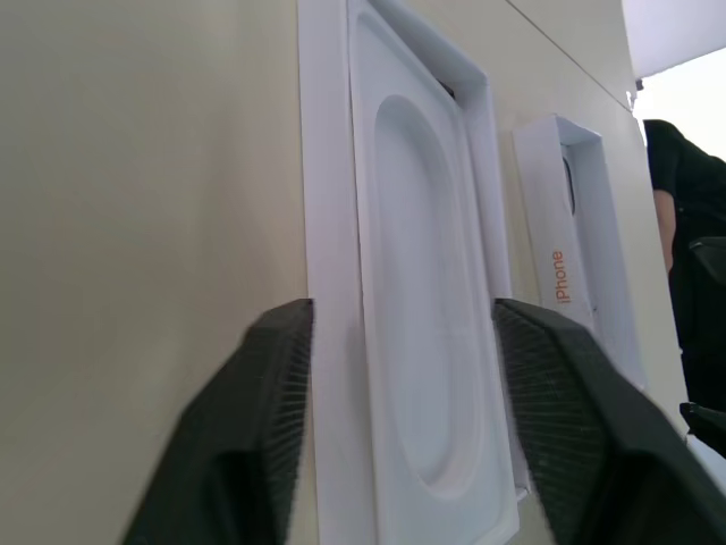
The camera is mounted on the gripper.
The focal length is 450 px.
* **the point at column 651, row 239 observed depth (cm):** 56
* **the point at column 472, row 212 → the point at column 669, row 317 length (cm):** 51
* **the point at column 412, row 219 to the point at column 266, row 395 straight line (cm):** 13
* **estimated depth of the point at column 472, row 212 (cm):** 20
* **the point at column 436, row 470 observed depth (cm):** 16
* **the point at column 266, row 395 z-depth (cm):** 6
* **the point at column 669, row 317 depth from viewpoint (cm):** 56
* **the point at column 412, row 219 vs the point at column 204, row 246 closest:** point at column 204, row 246
